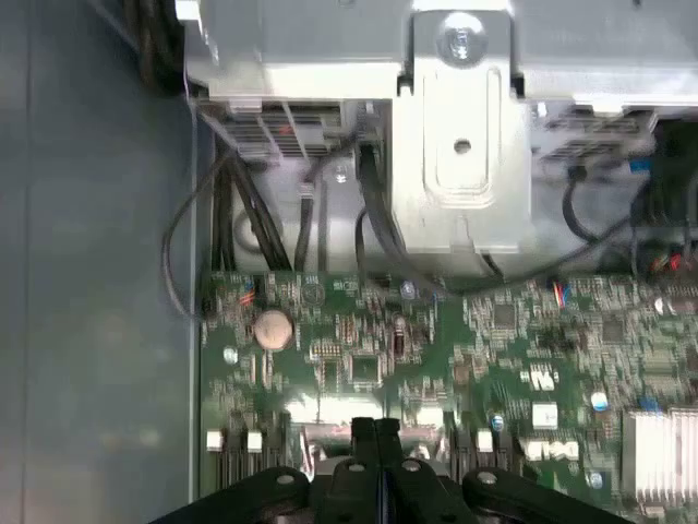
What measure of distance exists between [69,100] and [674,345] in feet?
0.973

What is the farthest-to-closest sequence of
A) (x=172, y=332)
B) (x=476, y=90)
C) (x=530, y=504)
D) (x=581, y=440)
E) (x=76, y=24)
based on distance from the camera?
(x=581, y=440) → (x=172, y=332) → (x=476, y=90) → (x=76, y=24) → (x=530, y=504)

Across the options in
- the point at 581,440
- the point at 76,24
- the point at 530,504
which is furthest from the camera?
the point at 581,440

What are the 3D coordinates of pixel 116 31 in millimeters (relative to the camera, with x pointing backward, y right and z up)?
(-150, -81, 83)

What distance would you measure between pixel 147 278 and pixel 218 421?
0.317 ft

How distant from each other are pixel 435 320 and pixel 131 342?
0.149 m

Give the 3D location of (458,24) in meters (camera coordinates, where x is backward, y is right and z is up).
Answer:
(-0.154, 0.040, 0.087)

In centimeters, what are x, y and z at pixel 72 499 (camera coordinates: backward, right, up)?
(-12.7, -8.1, -6.9)

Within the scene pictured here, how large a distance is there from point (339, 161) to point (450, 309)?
0.343 feet

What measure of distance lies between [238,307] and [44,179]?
13.4 cm

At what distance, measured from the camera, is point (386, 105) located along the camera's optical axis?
0.162 m

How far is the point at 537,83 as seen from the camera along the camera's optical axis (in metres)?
0.157

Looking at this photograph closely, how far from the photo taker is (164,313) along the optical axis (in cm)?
19.8

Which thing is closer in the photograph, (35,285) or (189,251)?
(35,285)

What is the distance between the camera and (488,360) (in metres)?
0.235

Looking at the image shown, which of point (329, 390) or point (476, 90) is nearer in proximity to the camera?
point (476, 90)

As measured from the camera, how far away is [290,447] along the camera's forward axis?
233mm

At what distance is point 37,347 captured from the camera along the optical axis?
4.29 inches

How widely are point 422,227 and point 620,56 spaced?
0.315 feet

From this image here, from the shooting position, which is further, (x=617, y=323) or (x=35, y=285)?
(x=617, y=323)

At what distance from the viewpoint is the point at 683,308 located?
0.768 ft

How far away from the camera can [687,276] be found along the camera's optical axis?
233 millimetres

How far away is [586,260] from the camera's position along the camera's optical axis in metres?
0.236
